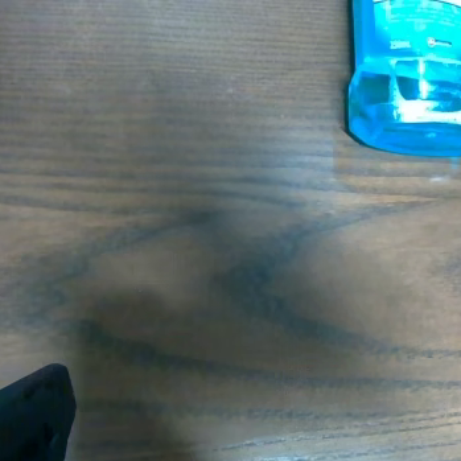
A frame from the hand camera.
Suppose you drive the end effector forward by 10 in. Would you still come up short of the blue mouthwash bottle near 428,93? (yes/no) No.
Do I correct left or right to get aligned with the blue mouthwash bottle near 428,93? right
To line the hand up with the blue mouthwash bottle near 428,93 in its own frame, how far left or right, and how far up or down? Right by 2.6 in; up by 1.9 in.
